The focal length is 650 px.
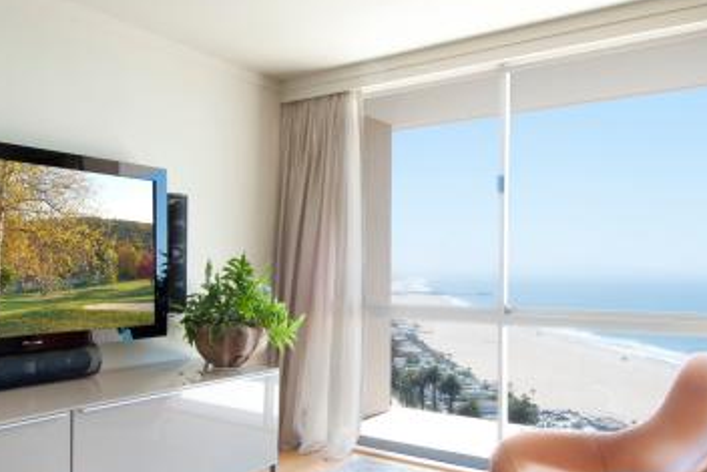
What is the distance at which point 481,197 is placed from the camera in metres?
3.99

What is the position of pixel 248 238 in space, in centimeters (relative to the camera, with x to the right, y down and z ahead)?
(-71, 2, 431)

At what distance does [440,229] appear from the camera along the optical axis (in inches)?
163

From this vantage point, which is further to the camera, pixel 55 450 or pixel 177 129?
pixel 177 129

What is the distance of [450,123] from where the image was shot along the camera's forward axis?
4.19 m

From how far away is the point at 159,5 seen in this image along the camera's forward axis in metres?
3.25

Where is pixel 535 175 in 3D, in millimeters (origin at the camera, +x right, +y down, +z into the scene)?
(1038, -335, 3832)

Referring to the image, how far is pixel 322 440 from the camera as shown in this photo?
13.6 feet

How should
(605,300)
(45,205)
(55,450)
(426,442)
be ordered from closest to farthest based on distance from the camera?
(55,450)
(45,205)
(605,300)
(426,442)

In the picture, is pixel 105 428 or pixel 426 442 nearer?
pixel 105 428

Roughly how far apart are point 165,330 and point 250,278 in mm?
532

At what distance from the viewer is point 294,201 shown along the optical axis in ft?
14.4

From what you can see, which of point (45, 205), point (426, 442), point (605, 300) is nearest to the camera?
point (45, 205)

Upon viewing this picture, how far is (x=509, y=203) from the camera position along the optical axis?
3.88 m

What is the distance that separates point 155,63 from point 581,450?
296 centimetres

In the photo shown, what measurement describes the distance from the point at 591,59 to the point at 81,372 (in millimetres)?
3124

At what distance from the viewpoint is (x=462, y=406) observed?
13.4 feet

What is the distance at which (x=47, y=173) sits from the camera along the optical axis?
9.40ft

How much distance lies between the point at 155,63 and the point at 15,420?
219 cm

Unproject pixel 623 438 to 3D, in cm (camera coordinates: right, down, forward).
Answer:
(117, 89, 282)

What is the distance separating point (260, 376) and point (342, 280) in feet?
3.36

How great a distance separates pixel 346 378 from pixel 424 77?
6.33 feet
